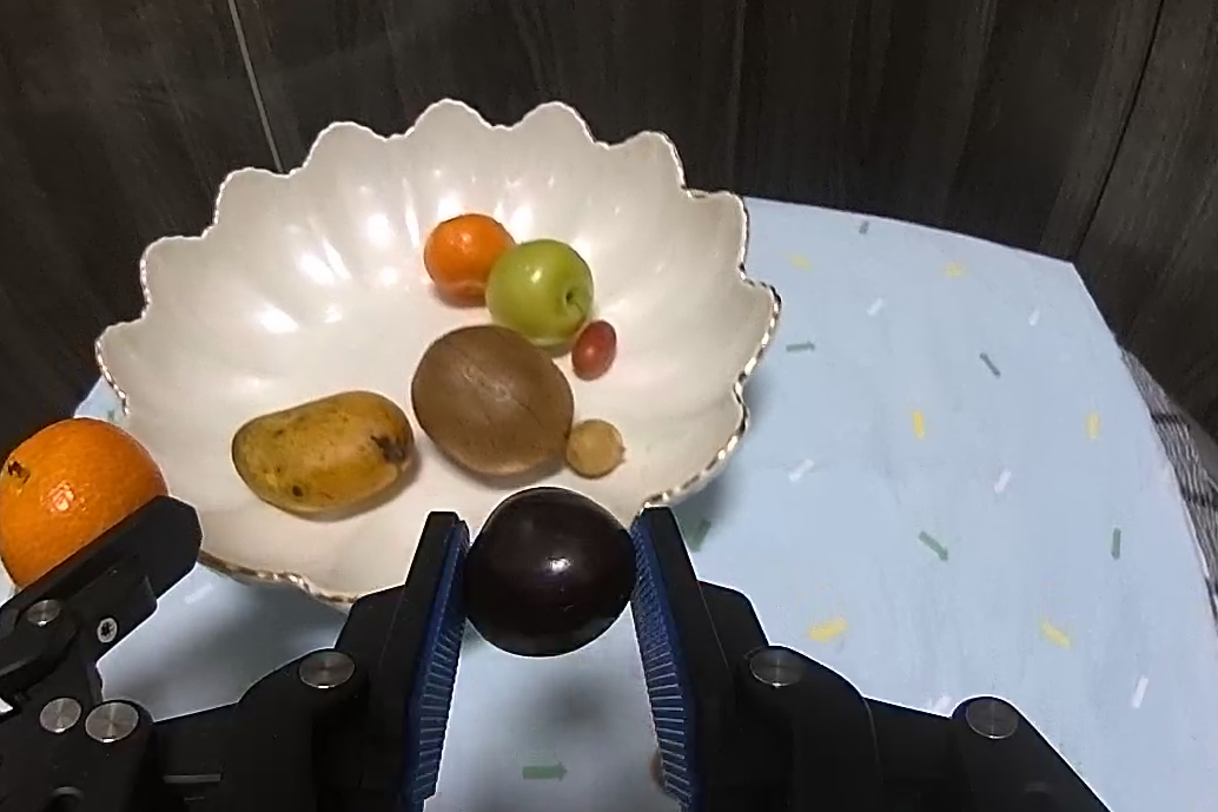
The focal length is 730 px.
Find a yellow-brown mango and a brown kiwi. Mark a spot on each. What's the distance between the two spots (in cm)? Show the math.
Yellow-brown mango: at (323, 451), depth: about 26.2 cm
Brown kiwi: at (490, 398), depth: about 26.4 cm
Gap in the image plane: about 6.7 cm
Depth gap = 26.4 - 26.2 = 0.2 cm
Straight-line distance = sqrt(gap in the image plane^2 + depth gap^2) = sqrt(6.7^2 + 0.2^2) = 6.7 cm
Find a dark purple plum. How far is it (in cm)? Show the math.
Location: (549, 573)
Edge pixels: (482, 528), (612, 625)
Apparent size = sqrt((612 - 482)^2 + (625 - 528)^2) = 162 px
Real size: about 2.6 cm
Distance from the camera = focal length * real size / apparent size = 730 * 2.6 / 162 = 11.7 cm
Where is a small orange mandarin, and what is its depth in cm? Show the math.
Location: (467, 257)
Edge pixels: (439, 295), (484, 215)
Apparent size = sqrt((484 - 439)^2 + (295 - 215)^2) = 92 px
Real size: about 4.4 cm
Distance from the camera = focal length * real size / apparent size = 730 * 4.4 / 92 = 34.9 cm
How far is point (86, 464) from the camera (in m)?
0.129
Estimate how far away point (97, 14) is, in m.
0.392
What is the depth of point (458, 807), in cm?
20.5
